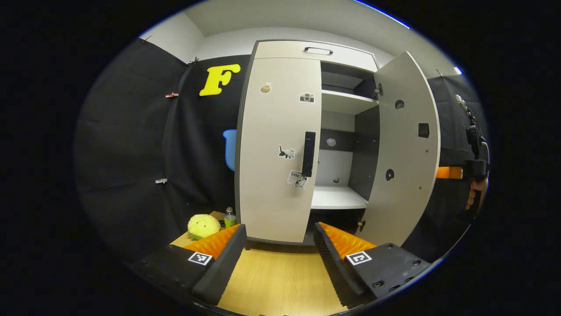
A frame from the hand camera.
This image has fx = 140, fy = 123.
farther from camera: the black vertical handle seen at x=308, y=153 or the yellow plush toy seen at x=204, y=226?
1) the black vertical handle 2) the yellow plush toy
2
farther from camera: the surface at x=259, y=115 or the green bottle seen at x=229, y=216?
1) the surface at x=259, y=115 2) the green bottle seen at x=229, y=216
2
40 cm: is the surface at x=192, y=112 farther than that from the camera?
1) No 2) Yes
2
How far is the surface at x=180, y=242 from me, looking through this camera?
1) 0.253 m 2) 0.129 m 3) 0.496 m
3
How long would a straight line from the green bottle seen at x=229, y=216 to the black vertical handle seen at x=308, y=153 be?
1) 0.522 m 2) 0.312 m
1
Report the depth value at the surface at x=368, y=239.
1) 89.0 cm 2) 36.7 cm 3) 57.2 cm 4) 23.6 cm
2
